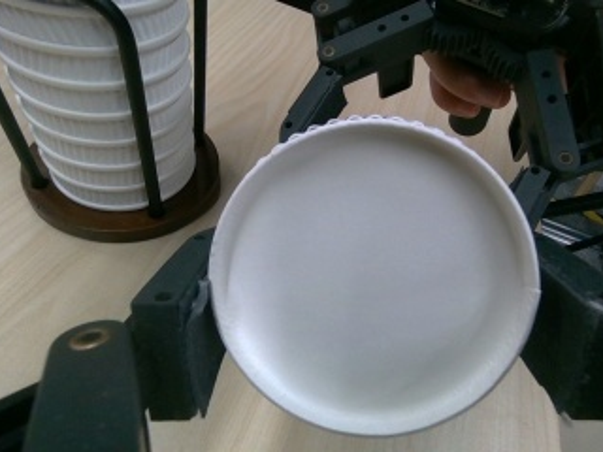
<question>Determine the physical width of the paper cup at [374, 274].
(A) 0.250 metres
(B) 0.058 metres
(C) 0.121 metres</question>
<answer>(B) 0.058 metres</answer>
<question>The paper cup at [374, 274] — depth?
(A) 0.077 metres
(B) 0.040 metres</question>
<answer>(A) 0.077 metres</answer>
